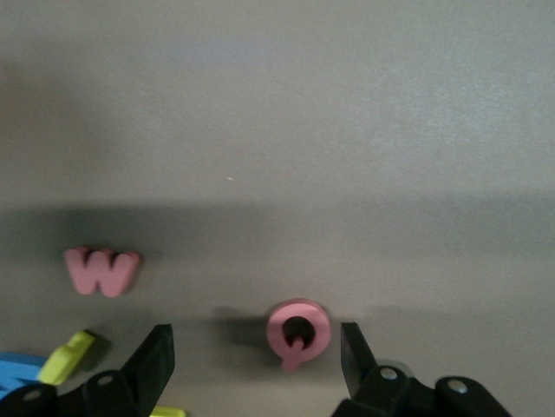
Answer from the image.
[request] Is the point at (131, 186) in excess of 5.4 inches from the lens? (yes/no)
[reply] Yes
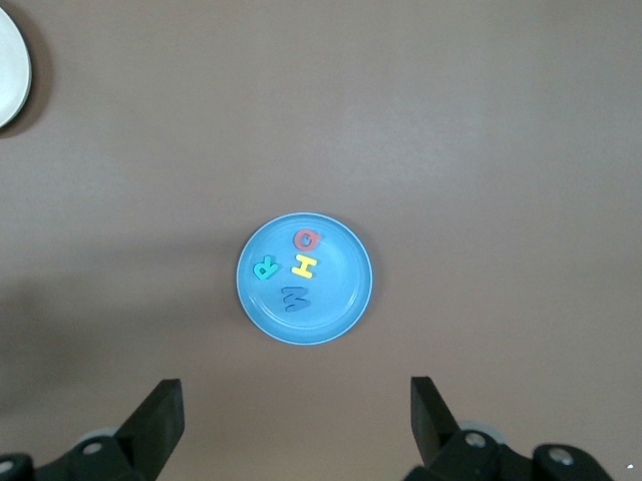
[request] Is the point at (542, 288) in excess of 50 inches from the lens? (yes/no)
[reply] No
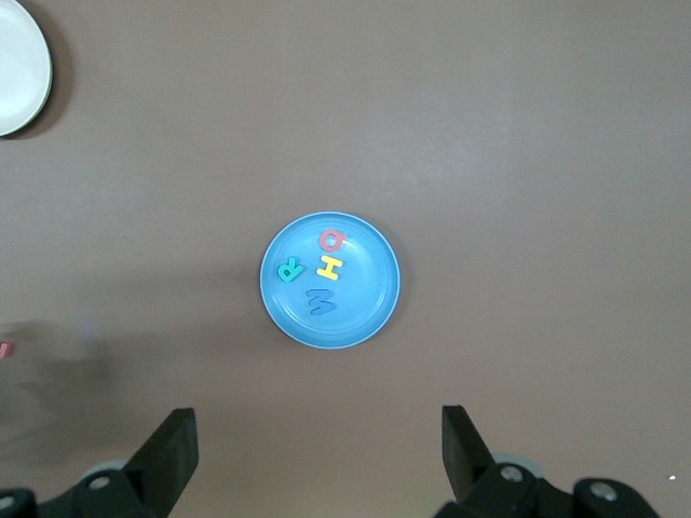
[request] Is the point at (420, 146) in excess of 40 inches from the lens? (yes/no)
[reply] No
